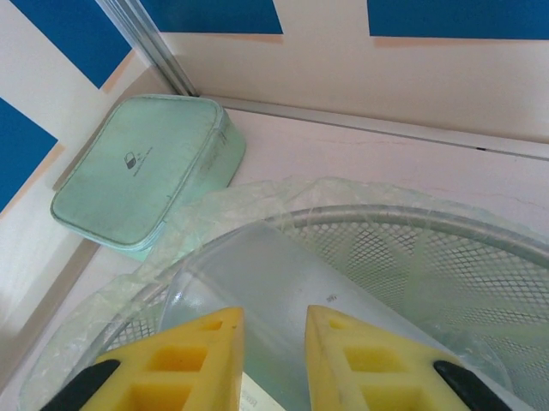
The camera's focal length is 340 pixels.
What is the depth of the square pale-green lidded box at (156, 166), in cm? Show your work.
Actual size ≈ 25.7 cm
Edges: (103, 244), (204, 98)
Size in the image = √((204 - 103)² + (244 - 98)²) = 178 px
Depth = focal length × actual size / size in the image = 340 × 25.7 / 178 = 49.1 cm
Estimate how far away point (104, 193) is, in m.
0.493
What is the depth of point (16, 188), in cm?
49.3
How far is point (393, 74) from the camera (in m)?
0.447
